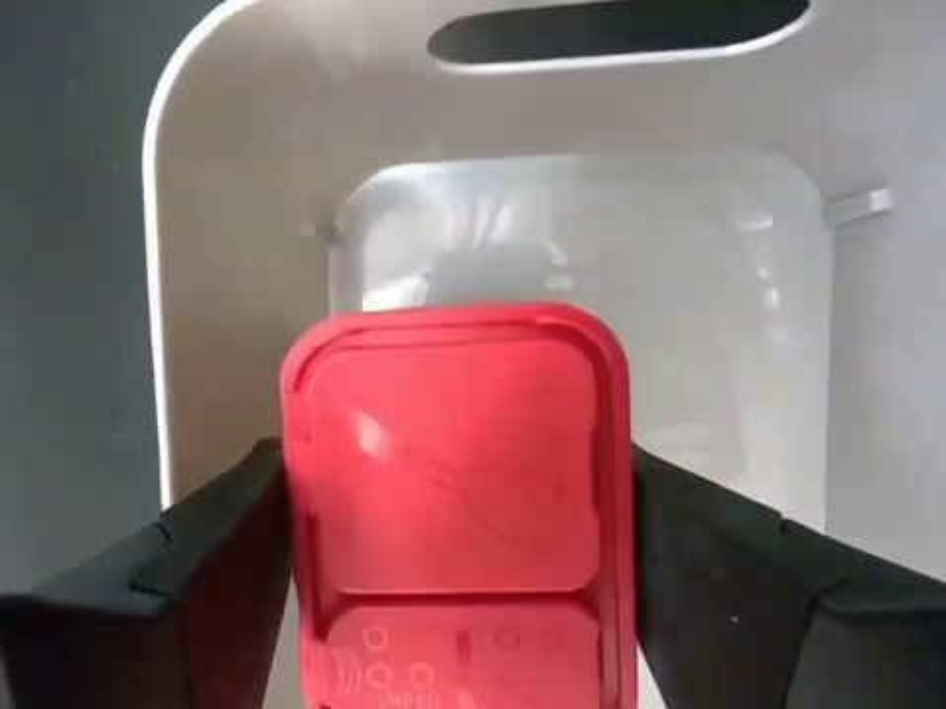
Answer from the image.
How much approach distance remains between the fingertips and the white bin at 736,180? No need to be exact.
Answer: roughly 7 cm
Please state the horizontal and vertical adjustment that aligns the gripper's axis with the white bin at 736,180. No need to be exact.
Answer: 8 cm to the right and 4 cm up
